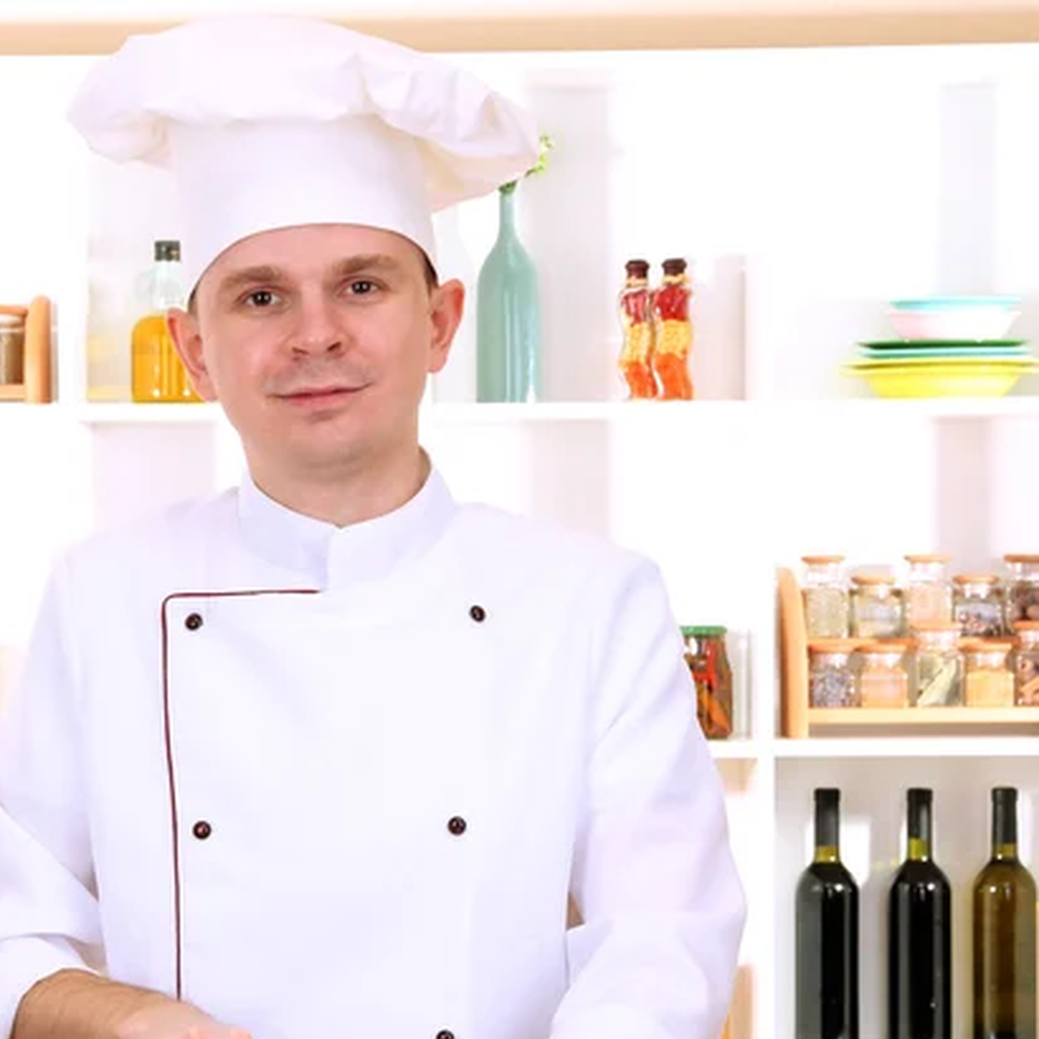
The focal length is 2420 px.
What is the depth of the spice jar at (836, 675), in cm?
394.1
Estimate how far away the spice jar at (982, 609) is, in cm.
398.4
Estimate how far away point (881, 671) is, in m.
3.938
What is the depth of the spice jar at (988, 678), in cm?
393.9
